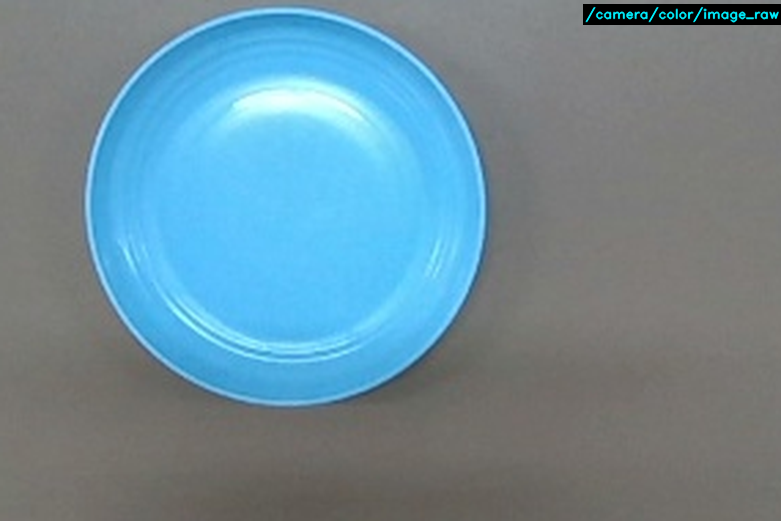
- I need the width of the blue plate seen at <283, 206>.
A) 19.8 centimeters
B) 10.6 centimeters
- A) 19.8 centimeters
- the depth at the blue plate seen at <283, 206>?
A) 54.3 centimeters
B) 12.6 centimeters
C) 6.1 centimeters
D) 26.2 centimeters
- A) 54.3 centimeters
